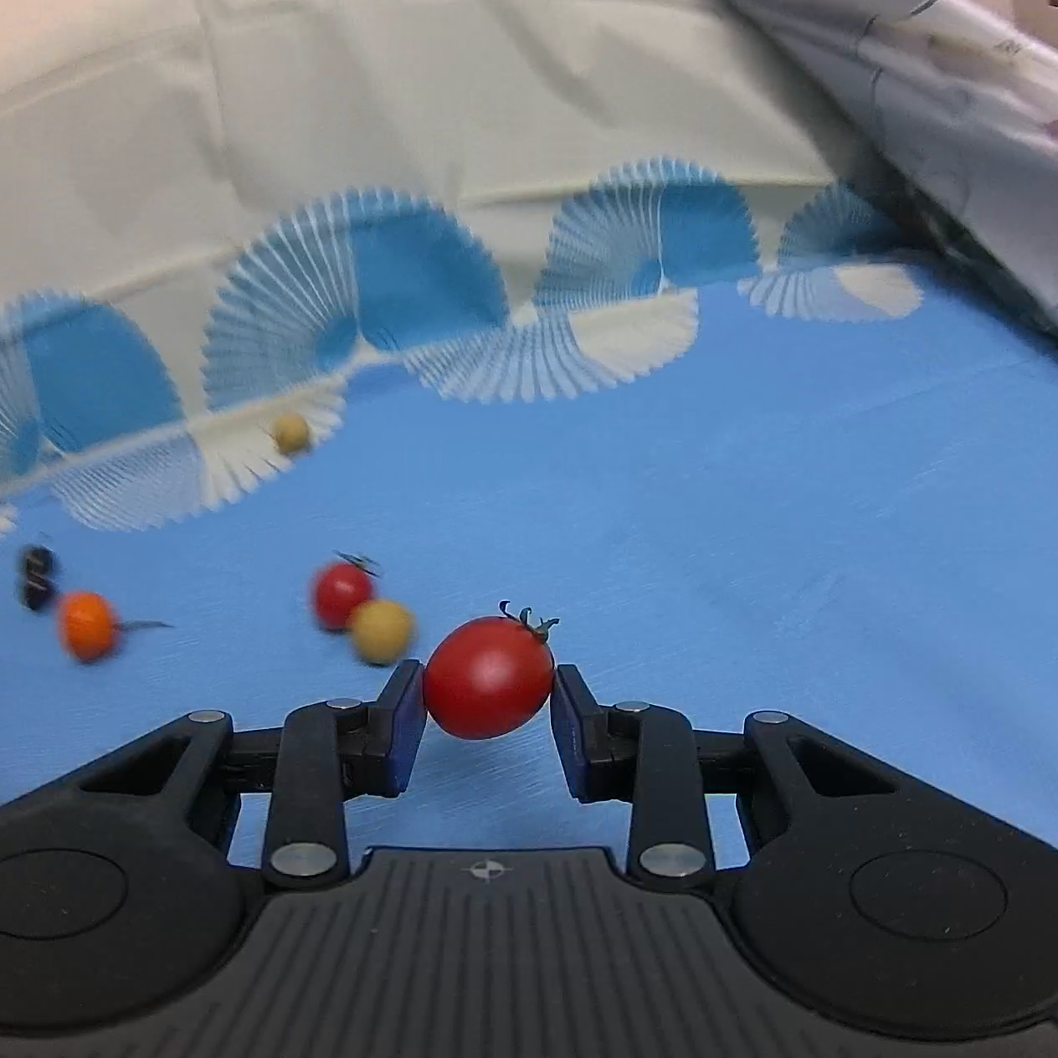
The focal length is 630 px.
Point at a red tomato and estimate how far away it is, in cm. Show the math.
Position in the image: (488, 678)
Edges: (465, 739), (511, 616)
Apparent span = √((511 - 465)² + (739 - 616)²) = 131 px
Actual span ≈ 3.0 cm
Depth = focal length · actual span / apparent span = 630 · 3.0 / 131 = 14.4 cm
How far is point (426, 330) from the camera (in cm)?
52.1
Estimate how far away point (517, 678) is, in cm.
13.6
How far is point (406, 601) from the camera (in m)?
0.296
